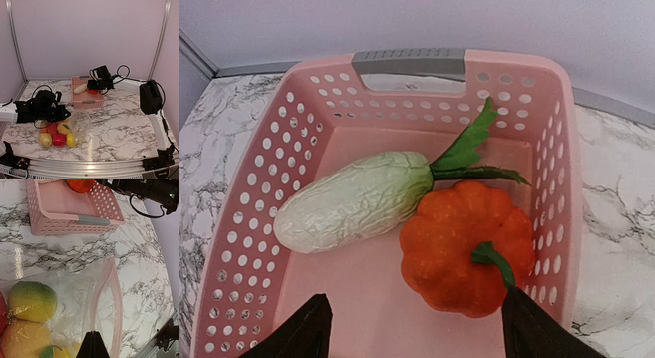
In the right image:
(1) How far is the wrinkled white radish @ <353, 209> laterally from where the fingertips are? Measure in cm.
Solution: left: 3.8 centimeters
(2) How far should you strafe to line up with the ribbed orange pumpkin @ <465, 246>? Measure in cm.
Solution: right: 2.7 centimeters
